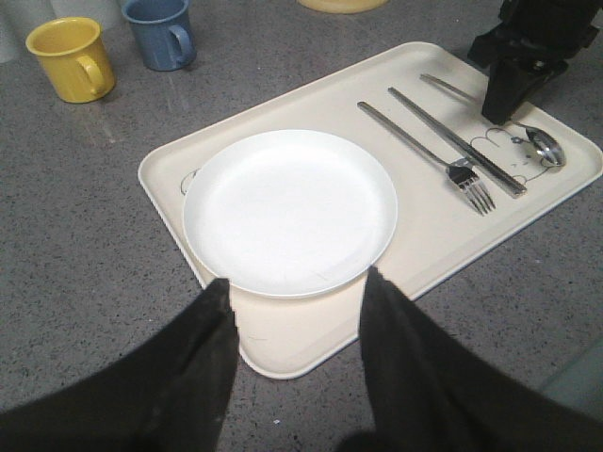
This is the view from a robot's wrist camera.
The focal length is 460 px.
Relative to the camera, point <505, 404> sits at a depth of 0.067 metres.
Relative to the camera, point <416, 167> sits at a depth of 0.442 metres.
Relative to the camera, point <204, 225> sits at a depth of 0.400 metres.
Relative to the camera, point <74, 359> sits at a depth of 0.336 metres.
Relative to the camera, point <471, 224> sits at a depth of 0.396 metres.
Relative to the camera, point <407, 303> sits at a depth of 0.103 metres.
